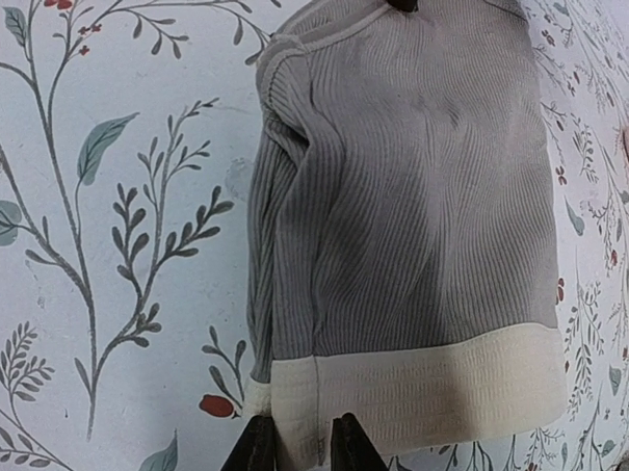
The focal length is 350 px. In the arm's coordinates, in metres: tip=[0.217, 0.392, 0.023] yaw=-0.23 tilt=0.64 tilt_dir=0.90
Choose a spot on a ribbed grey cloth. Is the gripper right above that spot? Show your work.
Ribbed grey cloth: pixel (401, 228)
Spot straight below the gripper: (301, 426)
Gap right in the image ≈ 0.033 m
Gap up in the image ≈ 0.059 m
Image right, in the arm's axes = (cos(yaw), sin(yaw)) = (cos(-0.23), sin(-0.23)) = (0.974, -0.228)
Image up, in the arm's axes = (-sin(yaw), cos(yaw)) = (0.228, 0.974)
Move = gap right × image right + gap up × image up = 0.033 × (0.974, -0.228) + 0.059 × (0.228, 0.974) = (0.046, 0.050) m
Goal = tip + move = (0.217, 0.392) + (0.046, 0.050) = (0.263, 0.442) m
Distance to move = √(0.046² + 0.050²) = 0.068 m
Lined up (within 0.02 m)? 0.068 ≥ 0.02, so no
